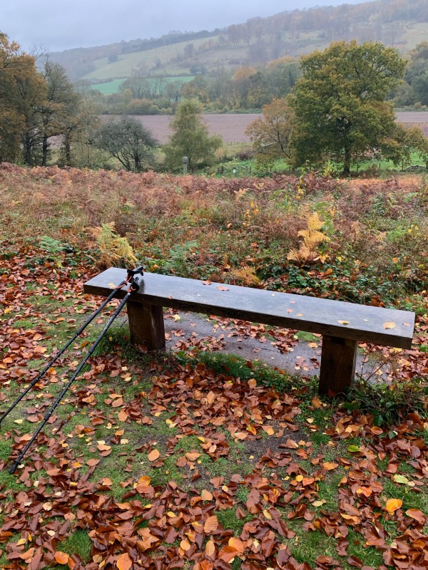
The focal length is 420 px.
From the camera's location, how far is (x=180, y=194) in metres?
10.2

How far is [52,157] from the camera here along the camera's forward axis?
102 feet

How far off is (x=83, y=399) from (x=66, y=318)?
165cm

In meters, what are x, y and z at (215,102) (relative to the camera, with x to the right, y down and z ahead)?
(0.24, -24.31, 55.59)

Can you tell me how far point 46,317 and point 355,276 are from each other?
153 inches

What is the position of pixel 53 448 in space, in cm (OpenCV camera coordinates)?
(-116, 118, 299)

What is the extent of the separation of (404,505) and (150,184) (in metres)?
11.4

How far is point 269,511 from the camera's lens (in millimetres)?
2449

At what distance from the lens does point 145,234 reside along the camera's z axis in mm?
7367

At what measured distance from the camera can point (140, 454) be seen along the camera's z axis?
2957 millimetres

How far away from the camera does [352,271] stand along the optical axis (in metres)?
5.57

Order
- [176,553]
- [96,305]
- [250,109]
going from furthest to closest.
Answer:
[250,109] → [96,305] → [176,553]

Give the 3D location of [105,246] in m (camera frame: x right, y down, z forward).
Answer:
(-1.66, -0.60, 6.39)

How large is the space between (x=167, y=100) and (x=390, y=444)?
207 ft

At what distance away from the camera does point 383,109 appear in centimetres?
2320

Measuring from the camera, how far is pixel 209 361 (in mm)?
4008

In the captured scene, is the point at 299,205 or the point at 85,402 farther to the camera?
the point at 299,205

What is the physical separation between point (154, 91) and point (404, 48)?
43.1 m

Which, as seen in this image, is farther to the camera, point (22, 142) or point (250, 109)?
point (250, 109)

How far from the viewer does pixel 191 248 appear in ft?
21.6

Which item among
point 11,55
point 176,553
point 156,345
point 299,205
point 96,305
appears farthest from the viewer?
point 11,55

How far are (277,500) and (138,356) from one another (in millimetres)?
2033

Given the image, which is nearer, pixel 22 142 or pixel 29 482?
pixel 29 482
